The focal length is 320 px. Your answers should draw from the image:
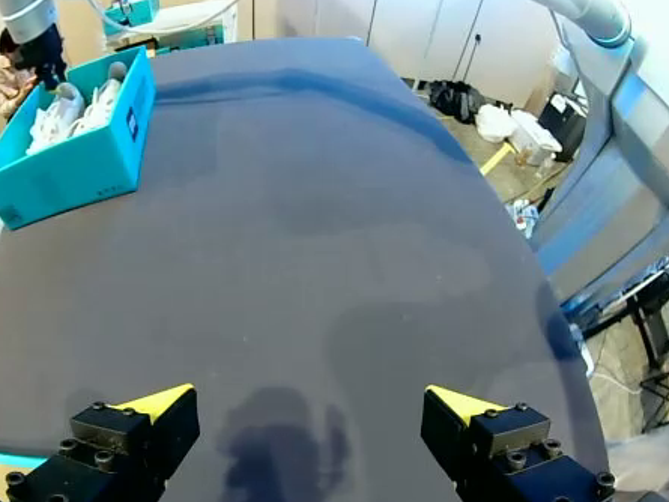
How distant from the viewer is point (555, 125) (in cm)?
195.3

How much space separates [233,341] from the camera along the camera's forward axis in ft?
1.13

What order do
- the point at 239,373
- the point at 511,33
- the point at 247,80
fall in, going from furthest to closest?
the point at 511,33, the point at 247,80, the point at 239,373

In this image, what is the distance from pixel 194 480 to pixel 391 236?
40.9 cm

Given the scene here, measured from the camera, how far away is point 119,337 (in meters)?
0.32

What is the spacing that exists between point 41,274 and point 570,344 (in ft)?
2.82

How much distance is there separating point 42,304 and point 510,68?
311.8 centimetres

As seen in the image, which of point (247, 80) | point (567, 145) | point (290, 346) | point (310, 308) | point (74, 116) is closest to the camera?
point (290, 346)

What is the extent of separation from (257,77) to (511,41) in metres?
2.40

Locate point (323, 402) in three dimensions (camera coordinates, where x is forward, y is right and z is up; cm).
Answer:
(32.1, -1.0, -16.5)

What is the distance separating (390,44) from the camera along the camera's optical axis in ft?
6.49

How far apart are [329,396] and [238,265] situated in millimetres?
201

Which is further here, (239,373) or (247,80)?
(247,80)

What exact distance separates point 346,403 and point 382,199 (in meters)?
0.32

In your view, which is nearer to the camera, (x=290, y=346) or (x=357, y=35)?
(x=290, y=346)

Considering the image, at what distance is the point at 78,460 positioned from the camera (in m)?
0.05

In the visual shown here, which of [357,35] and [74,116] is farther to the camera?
[357,35]

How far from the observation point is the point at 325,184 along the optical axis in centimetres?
50.3

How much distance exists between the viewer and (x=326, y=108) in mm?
636

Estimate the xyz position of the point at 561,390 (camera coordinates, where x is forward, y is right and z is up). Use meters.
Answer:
(0.358, 0.351, -0.202)

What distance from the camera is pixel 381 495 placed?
26.8cm

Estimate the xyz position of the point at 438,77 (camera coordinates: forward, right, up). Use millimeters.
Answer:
(2217, 859, 1416)

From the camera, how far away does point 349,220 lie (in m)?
0.47
